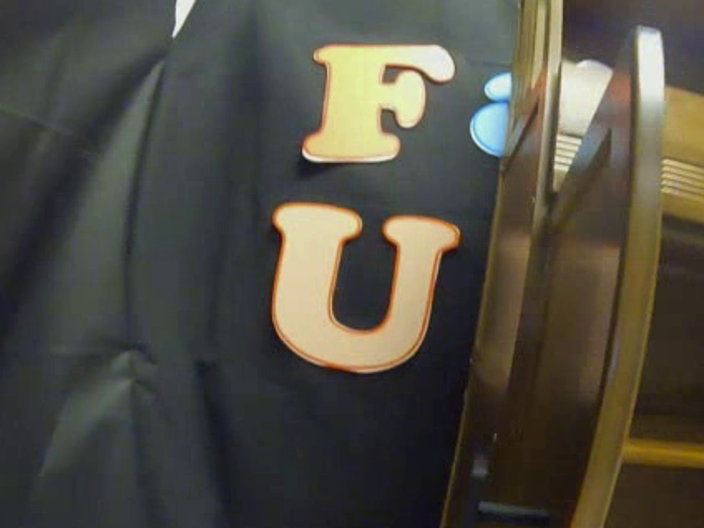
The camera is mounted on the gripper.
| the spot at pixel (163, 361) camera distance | 0.922 m |
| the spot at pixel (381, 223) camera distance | 0.931 m |
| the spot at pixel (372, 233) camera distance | 0.930 m |
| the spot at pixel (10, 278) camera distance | 0.643 m |
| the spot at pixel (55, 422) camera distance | 0.715 m |
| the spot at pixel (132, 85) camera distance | 0.917 m |
